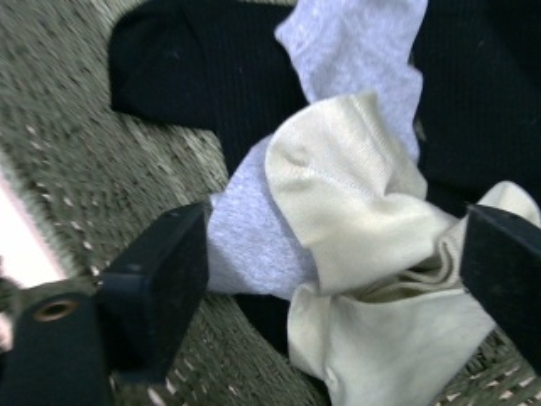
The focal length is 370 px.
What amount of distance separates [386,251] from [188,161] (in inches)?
4.59

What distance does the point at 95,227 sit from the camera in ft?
0.550

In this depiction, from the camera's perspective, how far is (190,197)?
8.07 inches

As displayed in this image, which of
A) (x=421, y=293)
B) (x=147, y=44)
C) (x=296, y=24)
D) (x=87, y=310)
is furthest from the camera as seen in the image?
(x=147, y=44)

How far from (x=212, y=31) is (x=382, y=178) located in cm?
11.6

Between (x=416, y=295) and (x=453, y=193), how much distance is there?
6.1 centimetres

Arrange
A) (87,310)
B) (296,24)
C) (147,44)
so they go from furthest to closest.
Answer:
(147,44) > (296,24) > (87,310)

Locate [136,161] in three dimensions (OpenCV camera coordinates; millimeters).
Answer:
(-74, -23, 209)

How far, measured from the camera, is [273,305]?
192 mm

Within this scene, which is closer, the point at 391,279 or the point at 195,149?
the point at 391,279

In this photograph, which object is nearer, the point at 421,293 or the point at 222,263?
the point at 421,293

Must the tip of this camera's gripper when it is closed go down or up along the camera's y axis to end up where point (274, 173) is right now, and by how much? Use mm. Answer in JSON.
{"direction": "up", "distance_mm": 21}

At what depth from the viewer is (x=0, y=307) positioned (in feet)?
0.329

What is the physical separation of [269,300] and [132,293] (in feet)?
0.435

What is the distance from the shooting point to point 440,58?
181 millimetres

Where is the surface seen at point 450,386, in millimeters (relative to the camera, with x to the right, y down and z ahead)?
(95, 96, 184)

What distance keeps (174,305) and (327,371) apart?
113mm

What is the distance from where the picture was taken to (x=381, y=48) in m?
0.177

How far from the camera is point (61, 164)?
178 mm

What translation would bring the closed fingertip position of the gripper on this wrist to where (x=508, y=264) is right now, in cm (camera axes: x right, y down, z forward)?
(3.4, 0.5, -3.5)

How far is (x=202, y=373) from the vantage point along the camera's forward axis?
170 millimetres

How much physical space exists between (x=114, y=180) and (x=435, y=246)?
0.171 metres

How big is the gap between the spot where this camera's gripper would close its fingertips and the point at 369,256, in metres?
0.049

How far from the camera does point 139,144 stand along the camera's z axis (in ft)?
0.686

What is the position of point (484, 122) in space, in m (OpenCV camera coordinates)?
(0.109, -0.041, 0.177)

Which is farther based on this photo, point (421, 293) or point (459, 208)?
point (459, 208)

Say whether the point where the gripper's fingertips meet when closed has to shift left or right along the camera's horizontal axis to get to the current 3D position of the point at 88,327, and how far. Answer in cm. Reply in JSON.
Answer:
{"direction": "left", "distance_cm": 4.7}
